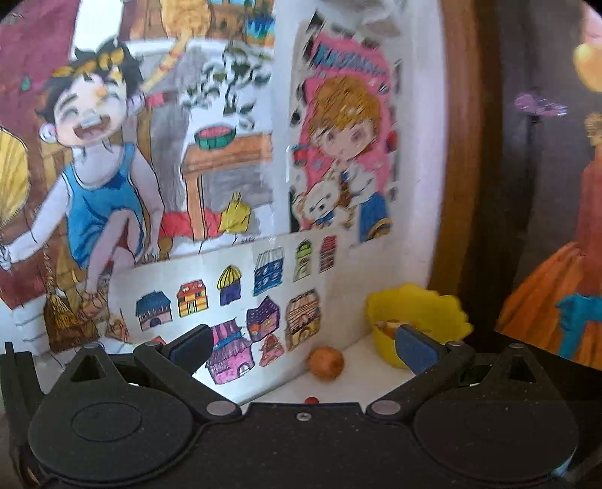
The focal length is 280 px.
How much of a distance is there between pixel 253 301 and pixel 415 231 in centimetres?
39.9

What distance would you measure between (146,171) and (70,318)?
0.610 ft

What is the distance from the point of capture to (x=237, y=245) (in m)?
0.344

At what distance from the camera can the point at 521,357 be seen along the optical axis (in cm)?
7.1

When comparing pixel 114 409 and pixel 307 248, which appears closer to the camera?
pixel 114 409

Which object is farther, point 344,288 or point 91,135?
point 344,288

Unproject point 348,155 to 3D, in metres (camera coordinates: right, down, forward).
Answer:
(0.070, -0.164, 0.416)

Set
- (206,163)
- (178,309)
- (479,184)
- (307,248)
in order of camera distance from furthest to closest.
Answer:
(479,184) → (307,248) → (178,309) → (206,163)

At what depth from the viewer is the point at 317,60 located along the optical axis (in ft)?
1.049

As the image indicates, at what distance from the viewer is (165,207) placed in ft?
0.897

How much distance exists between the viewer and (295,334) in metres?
0.462

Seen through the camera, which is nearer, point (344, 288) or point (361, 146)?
point (361, 146)

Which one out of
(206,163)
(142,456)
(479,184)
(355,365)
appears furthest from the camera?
(355,365)

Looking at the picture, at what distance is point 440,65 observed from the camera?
0.419 metres

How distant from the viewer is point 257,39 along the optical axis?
26.0 centimetres

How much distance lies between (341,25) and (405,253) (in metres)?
0.490

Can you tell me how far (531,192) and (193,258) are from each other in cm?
75.2

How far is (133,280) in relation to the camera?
271mm

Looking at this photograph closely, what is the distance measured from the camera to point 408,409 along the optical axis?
54mm

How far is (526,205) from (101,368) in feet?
2.646

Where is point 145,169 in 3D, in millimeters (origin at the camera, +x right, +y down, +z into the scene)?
(-163, -93, 245)

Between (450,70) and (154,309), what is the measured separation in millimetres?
640

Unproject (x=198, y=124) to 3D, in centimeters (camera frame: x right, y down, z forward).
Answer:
(-11.4, -14.7, 26.4)
